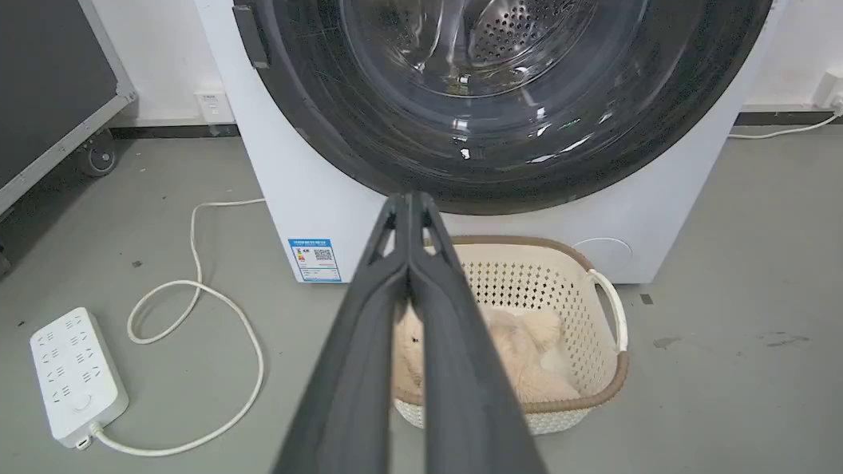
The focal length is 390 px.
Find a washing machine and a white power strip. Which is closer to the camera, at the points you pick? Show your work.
Washing machine: at (488, 54), depth ≈ 45.7 cm
White power strip: at (77, 373), depth ≈ 58.5 cm
Depths: 45.7 < 58.5
Answer: washing machine
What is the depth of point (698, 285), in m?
0.671
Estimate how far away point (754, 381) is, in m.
0.539
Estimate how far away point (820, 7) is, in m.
0.838
